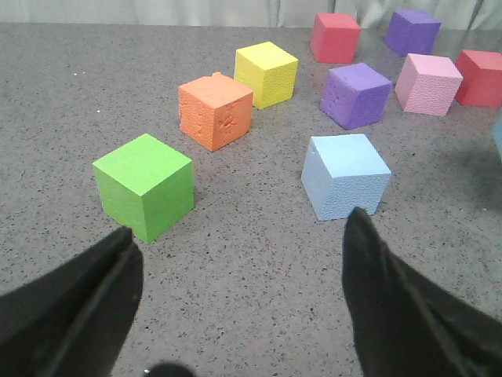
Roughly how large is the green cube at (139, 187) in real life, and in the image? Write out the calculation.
Physical size ≈ 9.1 cm
Edges: (107, 213), (183, 154)
Size in pixels = √((183 - 107)² + (213 - 154)²) = 96 px
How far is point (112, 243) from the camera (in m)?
0.094
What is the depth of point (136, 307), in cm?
10.7
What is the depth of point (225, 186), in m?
0.408
